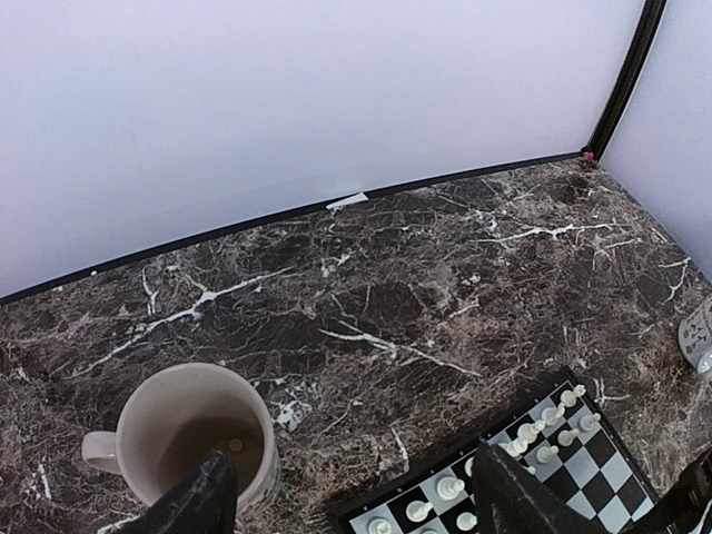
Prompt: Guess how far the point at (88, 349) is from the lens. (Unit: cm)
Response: 35 centimeters

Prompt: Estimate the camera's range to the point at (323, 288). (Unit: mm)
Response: 420 millimeters

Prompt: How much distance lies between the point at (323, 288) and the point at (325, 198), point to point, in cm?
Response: 16 centimeters

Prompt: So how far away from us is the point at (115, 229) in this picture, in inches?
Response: 16 inches

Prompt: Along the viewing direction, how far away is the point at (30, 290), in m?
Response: 0.40 meters

